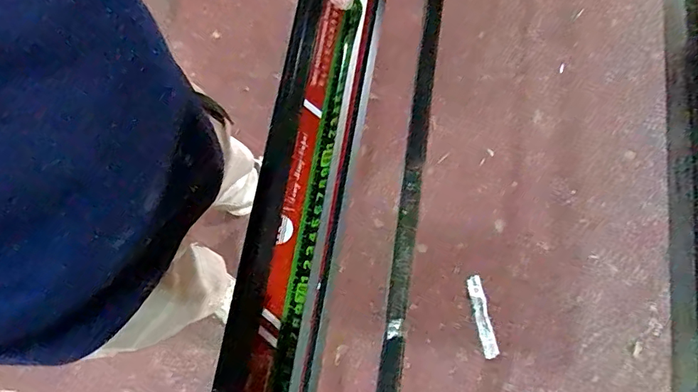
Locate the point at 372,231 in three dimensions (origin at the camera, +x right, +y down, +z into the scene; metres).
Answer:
(0.069, 0.107, 1.428)

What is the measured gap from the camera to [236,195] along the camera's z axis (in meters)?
1.046

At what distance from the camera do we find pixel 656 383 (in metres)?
1.365

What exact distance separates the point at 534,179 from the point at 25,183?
146.1 cm

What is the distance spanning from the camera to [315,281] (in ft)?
1.088

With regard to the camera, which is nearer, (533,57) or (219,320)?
(219,320)

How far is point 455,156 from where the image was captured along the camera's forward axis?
1533 millimetres

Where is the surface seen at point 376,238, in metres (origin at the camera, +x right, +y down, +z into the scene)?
(0.081, 0.125, 1.422)

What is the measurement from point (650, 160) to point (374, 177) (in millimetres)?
890

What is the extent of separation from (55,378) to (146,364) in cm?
23.4

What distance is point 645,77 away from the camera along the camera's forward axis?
1.612 meters

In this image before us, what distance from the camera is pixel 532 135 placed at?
1.551 metres

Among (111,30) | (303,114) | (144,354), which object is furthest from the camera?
(144,354)

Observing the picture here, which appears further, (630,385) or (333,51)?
(630,385)

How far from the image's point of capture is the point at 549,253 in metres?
1.460

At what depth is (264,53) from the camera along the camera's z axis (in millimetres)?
1612

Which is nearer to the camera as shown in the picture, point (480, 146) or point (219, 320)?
point (219, 320)

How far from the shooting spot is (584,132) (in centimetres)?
156.8

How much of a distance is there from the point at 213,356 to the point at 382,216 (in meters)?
0.612

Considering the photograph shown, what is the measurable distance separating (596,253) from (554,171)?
282 millimetres

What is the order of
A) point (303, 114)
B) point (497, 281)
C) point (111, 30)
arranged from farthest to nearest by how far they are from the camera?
point (497, 281) > point (303, 114) > point (111, 30)

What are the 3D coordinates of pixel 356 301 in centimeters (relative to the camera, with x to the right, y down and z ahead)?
(2.2, 30.5, 138.4)

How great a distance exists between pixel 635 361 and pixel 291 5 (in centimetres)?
153.6
